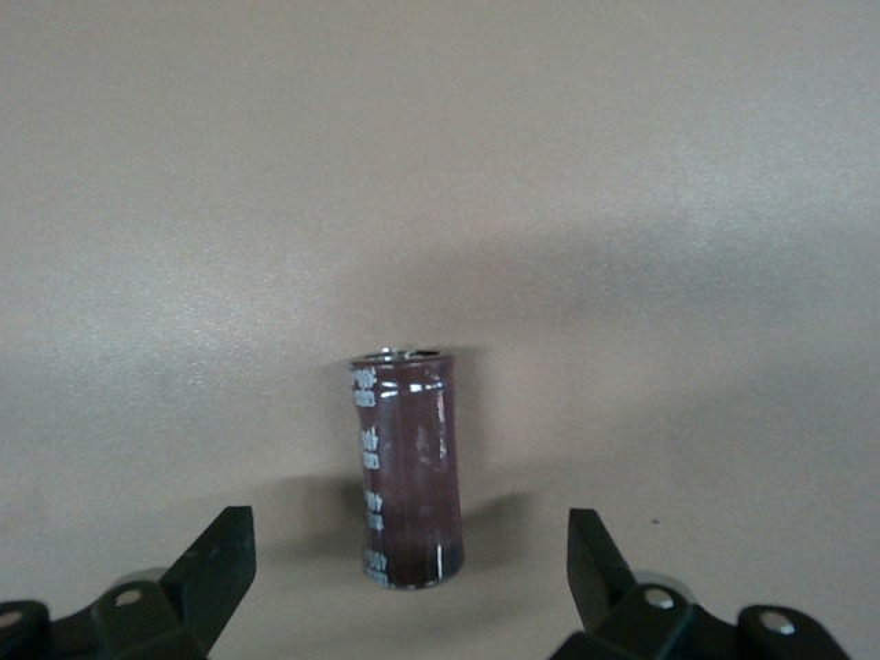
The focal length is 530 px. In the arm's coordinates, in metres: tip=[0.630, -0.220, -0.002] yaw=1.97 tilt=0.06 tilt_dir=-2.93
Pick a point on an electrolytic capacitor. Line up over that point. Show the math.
Electrolytic capacitor: pixel (406, 470)
Spot straight below the gripper: (410, 537)
Offset right in the image ~ 0.000 m
Offset up in the image ~ 0.028 m
Image right, in the arm's axes = (cos(yaw), sin(yaw)) = (cos(1.97), sin(1.97)) = (-0.389, 0.921)
Image up, in the arm's axes = (-sin(yaw), cos(yaw)) = (-0.921, -0.389)
Move = offset right * image right + offset up * image up = 0.000 * (-0.389, 0.921) + 0.028 * (-0.921, -0.389) = (-0.026, -0.011) m
New position = tip + move = (0.630, -0.220) + (-0.026, -0.011) = (0.604, -0.231) m
Distance to move = sqrt((-0.026)**2 + (-0.011)**2) = 0.028 m
Already lined up (within 0.02 m)? 0.028 >= 0.02, so no
